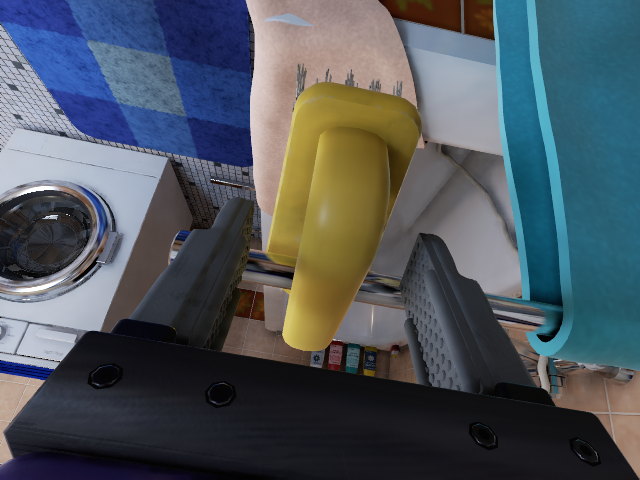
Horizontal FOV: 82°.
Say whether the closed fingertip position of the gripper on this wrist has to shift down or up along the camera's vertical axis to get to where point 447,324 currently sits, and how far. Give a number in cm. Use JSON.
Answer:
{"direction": "down", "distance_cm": 2.1}

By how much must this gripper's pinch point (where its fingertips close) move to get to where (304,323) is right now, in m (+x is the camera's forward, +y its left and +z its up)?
(0.010, 0.011, -0.035)

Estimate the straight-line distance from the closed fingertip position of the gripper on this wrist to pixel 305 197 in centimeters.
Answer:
2.8

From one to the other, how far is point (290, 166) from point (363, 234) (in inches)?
2.12

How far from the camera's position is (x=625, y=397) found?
2.058ft

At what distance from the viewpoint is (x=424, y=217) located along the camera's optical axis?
1.401 metres

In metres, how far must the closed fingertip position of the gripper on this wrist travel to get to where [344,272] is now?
0.030

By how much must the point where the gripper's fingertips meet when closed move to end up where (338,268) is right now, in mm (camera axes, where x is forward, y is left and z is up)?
(-31, -2, -7)

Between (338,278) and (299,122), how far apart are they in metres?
0.059

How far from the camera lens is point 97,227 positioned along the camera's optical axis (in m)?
1.289

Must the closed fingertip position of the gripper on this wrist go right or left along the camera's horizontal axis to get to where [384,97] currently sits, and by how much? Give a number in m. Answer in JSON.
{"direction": "right", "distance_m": 0.018}

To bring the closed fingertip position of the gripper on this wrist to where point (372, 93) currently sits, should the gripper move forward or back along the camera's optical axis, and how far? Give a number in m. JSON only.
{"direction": "back", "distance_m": 0.023}

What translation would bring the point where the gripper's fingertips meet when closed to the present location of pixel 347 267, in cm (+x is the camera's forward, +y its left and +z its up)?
(-3.1, -0.5, -0.7)

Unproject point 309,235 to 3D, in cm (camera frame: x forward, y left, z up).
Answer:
(11.9, 0.3, 0.1)

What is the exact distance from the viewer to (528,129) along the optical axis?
0.846 ft

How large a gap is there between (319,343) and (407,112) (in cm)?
11.3

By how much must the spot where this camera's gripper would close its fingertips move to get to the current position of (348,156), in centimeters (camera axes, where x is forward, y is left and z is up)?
(-3.3, -0.5, 3.0)

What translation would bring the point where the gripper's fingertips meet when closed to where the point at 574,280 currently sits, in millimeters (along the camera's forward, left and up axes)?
(26, -119, -17)

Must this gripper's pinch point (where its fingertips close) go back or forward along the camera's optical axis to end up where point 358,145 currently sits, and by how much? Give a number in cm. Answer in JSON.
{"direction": "back", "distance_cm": 2.8}

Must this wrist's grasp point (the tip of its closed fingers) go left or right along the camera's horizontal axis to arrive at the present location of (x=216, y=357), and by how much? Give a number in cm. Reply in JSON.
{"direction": "left", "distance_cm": 2.2}
